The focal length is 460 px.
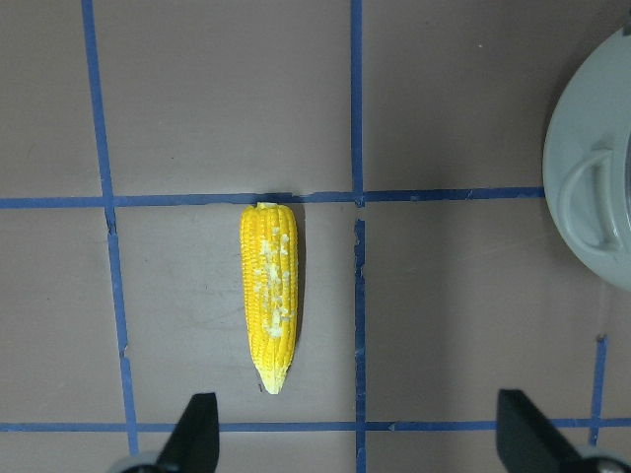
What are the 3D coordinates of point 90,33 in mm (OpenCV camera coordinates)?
(-204, -184, 408)

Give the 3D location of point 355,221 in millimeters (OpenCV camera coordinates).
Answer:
(35, -16, 435)

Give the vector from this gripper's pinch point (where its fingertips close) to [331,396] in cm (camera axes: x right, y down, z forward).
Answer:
(0.2, 10.5, 30.8)

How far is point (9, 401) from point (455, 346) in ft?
1.525

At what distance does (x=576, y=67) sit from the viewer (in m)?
0.405

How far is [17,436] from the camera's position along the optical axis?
48.4 cm

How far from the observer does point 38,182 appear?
0.434 m

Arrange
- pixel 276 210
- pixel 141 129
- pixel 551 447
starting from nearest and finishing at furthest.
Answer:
pixel 551 447
pixel 276 210
pixel 141 129

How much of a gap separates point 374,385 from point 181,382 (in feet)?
0.646

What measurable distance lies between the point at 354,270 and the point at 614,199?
22.3cm

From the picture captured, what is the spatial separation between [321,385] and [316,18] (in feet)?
1.150

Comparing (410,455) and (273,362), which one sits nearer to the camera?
(273,362)

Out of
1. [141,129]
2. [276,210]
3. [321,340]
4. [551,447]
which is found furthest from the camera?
[321,340]

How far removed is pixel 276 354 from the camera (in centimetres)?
41.6

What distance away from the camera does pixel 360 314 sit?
452 mm

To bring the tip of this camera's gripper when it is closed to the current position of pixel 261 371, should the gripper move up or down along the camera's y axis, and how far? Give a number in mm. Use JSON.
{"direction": "down", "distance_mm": 65}

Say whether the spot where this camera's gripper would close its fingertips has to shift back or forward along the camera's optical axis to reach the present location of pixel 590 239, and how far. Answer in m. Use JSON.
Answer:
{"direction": "forward", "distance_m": 0.166}

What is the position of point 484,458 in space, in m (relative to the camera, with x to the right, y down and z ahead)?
(0.174, 0.230, 0.477)

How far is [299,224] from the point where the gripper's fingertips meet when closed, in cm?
28.8

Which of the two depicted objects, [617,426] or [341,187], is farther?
[617,426]

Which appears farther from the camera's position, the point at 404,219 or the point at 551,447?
the point at 404,219

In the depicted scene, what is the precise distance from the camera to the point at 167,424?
0.478m

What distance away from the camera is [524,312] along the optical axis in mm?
447

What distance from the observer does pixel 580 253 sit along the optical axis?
1.218ft

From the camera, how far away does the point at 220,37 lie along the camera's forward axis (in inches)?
16.03

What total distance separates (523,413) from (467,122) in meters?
0.337

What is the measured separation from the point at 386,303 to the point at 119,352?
27.5 cm
